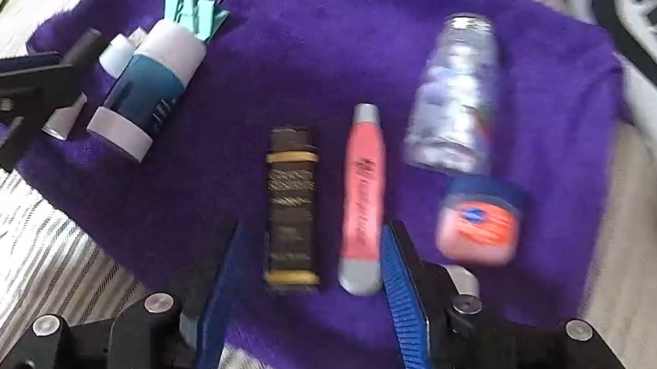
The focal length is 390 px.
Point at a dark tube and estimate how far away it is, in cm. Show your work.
Position in the image: (293, 208)
Edges: (267, 209), (316, 208)
Size in the image = sqrt((316 - 267)**2 + (209 - 208)**2) = 49 px
Physical size ~ 2.2 cm
Depth = focal length * physical size / size in the image = 390 * 2.2 / 49 = 17.5 cm
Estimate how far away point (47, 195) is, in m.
0.166
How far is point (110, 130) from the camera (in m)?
0.174
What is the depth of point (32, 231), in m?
0.192
